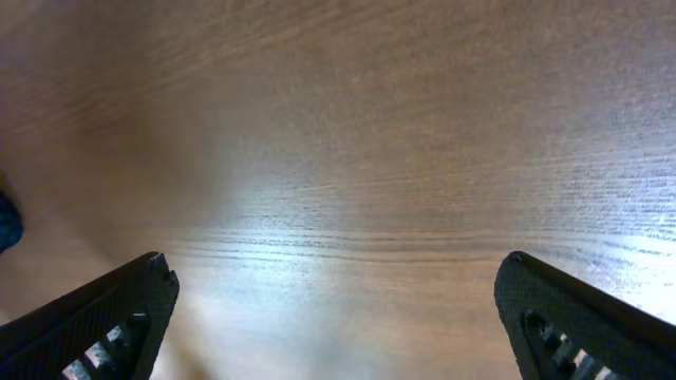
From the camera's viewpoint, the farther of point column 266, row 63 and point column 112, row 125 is point column 112, row 125.
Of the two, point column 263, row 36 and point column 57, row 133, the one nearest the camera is point column 263, row 36.
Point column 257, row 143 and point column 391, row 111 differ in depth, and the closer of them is point column 391, row 111.
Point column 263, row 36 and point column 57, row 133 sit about 31.1 cm from each other.
